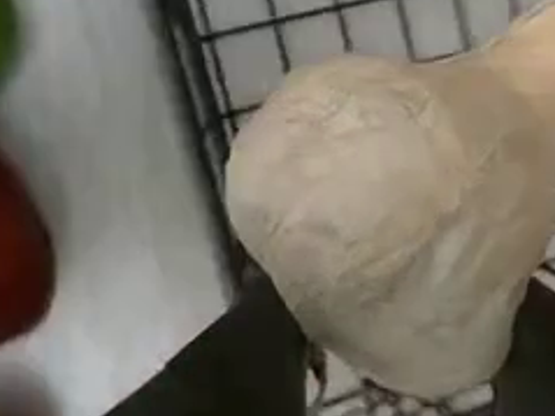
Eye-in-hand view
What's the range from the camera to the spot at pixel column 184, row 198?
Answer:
I'd estimate 27.0 centimetres.
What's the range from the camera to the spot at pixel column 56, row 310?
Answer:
I'd estimate 26.4 centimetres.
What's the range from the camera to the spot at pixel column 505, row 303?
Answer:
I'd estimate 8.9 centimetres.
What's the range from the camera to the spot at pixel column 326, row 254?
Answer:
I'd estimate 8.5 centimetres.
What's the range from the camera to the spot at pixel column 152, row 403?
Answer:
I'd estimate 6.9 centimetres.
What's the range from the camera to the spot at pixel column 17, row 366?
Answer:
I'd estimate 26.3 centimetres.
